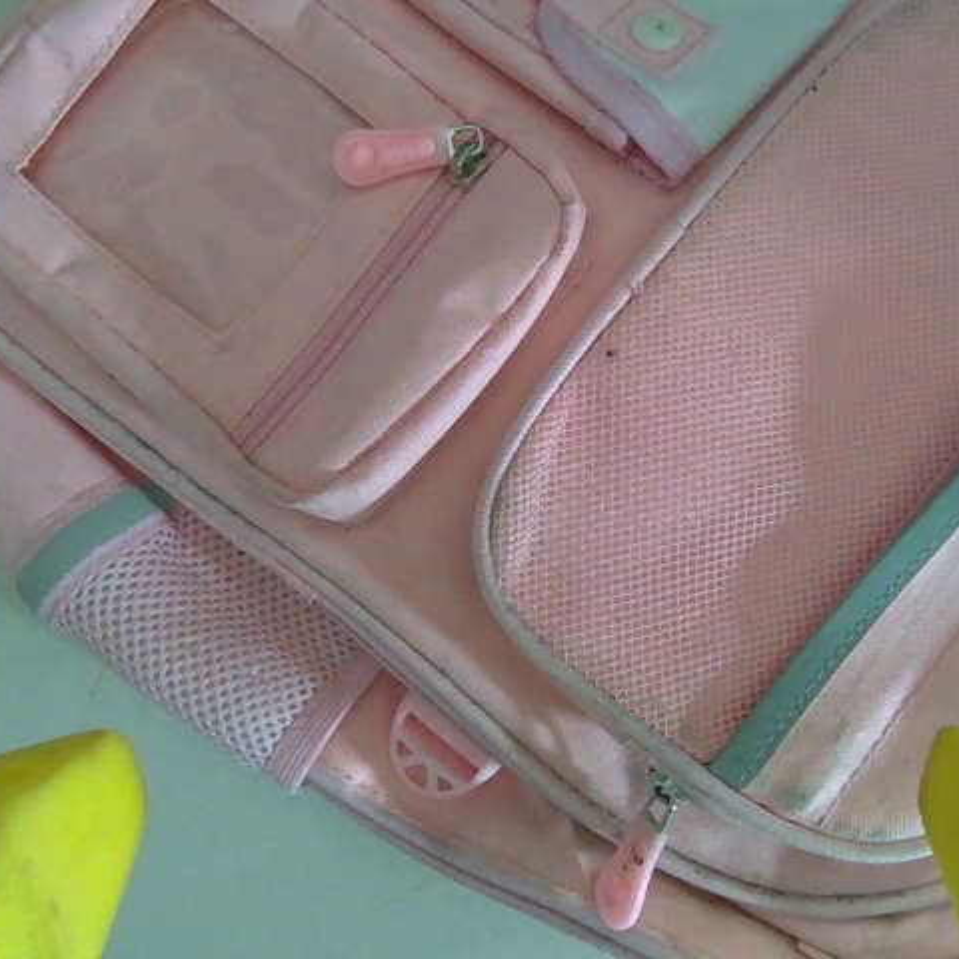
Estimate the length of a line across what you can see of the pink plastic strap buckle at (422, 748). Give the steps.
Real size ≈ 2.8 cm
Endpoints: (393, 722), (471, 791)
Apparent size = √((471 - 393)² + (791 - 722)²) = 104 px
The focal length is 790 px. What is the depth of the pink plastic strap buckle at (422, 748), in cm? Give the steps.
Distance = focal length × real size / apparent size = 790 × 2.8 / 104 = 21.3 cm
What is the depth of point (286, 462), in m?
0.19
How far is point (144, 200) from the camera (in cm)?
21.5
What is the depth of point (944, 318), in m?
0.19
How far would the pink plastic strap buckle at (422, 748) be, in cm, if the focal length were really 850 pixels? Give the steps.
Distance = focal length × real size / apparent size = 850 × 2.8 / 104 = 22.9 cm
